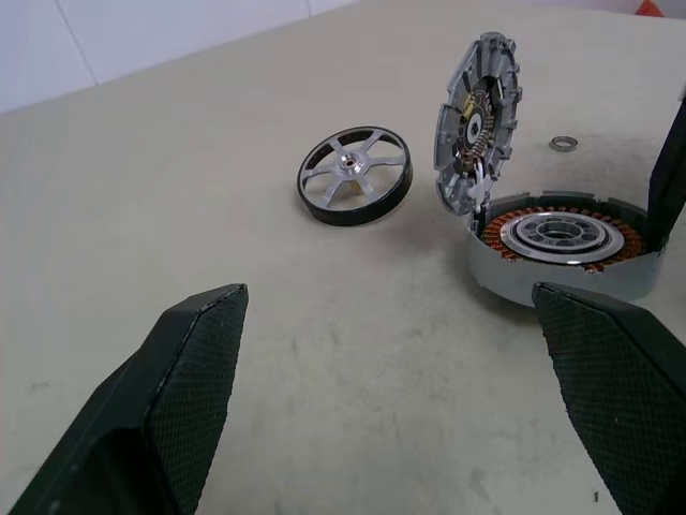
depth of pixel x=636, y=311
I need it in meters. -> 0.074 meters
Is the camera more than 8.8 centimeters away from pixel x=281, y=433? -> Yes
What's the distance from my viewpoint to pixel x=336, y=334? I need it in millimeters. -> 206 millimeters
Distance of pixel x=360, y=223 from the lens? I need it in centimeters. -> 26.6 centimeters
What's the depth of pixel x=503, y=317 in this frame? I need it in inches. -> 8.0 inches
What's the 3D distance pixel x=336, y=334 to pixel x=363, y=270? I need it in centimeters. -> 4.5 centimeters
